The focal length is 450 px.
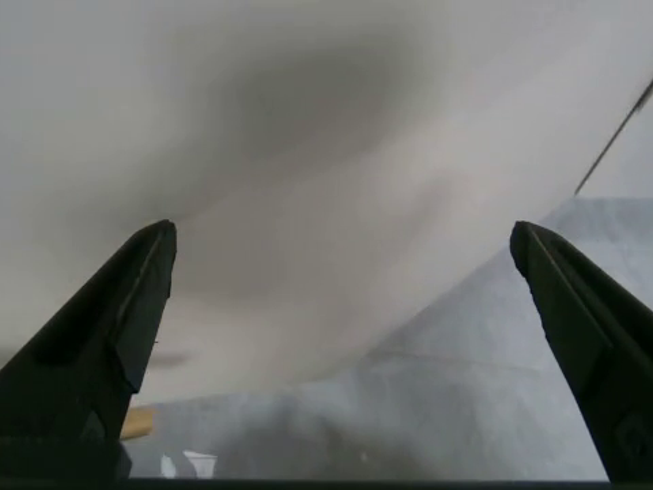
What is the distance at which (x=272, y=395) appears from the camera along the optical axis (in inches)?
29.77

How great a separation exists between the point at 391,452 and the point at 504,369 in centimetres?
21.0

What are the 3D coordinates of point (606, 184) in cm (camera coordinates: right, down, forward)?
(33.2, -7.2, 53.9)

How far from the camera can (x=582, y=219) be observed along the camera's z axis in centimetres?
67.5

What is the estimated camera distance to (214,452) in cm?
76.5

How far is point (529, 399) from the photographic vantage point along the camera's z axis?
0.643 m

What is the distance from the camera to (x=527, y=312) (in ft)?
2.197

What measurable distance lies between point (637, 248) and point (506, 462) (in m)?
0.356

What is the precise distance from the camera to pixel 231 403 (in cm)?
76.7

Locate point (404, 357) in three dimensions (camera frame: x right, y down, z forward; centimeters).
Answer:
(12.2, 17.7, 70.7)

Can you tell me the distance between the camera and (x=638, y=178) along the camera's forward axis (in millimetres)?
520

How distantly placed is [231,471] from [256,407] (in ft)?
0.358

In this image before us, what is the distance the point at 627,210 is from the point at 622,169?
0.205 metres

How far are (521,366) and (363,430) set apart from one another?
0.256 metres

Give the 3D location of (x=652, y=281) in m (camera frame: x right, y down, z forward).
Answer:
(0.455, 0.051, 0.635)

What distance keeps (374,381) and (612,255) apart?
39.8 cm

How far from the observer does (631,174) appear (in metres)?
0.509

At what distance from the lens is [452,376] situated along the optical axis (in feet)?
2.231
